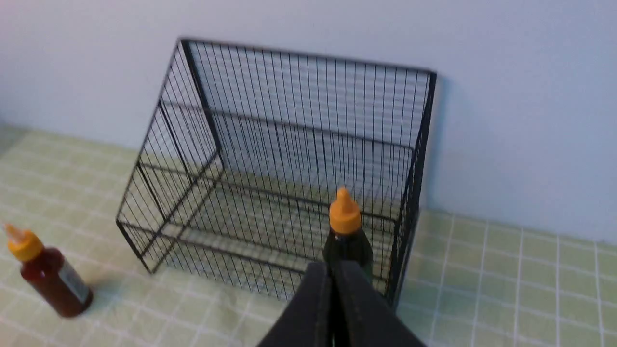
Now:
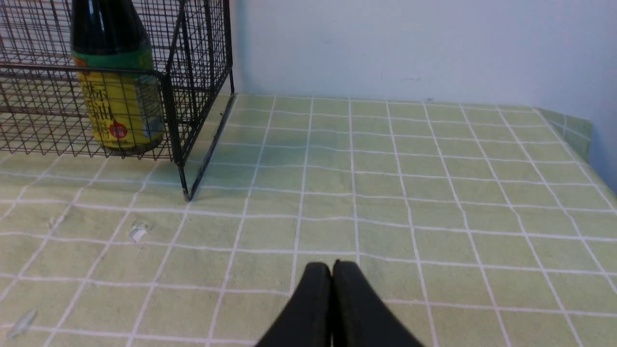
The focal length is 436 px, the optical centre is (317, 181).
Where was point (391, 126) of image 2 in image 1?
[559, 277]
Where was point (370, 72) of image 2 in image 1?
[547, 215]
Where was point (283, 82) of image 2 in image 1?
[462, 210]
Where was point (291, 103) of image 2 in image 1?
[467, 233]
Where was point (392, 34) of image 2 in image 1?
[573, 193]
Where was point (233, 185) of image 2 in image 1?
[415, 332]
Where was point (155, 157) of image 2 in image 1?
hidden
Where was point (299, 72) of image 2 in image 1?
[477, 206]
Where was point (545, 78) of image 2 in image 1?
out of view
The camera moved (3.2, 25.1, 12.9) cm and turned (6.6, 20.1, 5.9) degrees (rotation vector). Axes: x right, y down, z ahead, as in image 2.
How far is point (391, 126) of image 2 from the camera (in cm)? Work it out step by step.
Same point in image 1: (559, 277)
Lens distortion: small
Corrected for the turn = (559, 277) rotated by (-6.6, -20.1, -5.9) degrees = (399, 301)
Disparity in y = 301 - 126 = 175 px
Pixels from centre = 301 - 181 = 120 px
Depth = (focal length * move down - pixels from centre * move ahead) / disparity = (436 * 25.1 - 120 * 12.9) / 175 = (10943.6 - 1548) / 175 = 9395.6 / 175 = 53.7 cm
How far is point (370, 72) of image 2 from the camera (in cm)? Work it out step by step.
Same point in image 1: (547, 215)
Lens distortion: small
Corrected for the turn = (547, 215) rotated by (-6.6, -20.1, -5.9) degrees = (382, 246)
Disparity in y = 246 - 72 = 174 px
Pixels from centre = 246 - 181 = 65 px
Depth = (focal length * move down - pixels from centre * move ahead) / disparity = (436 * 25.1 - 65 * 12.9) / 174 = (10943.6 - 838.5) / 174 = 10105.1 / 174 = 58.1 cm
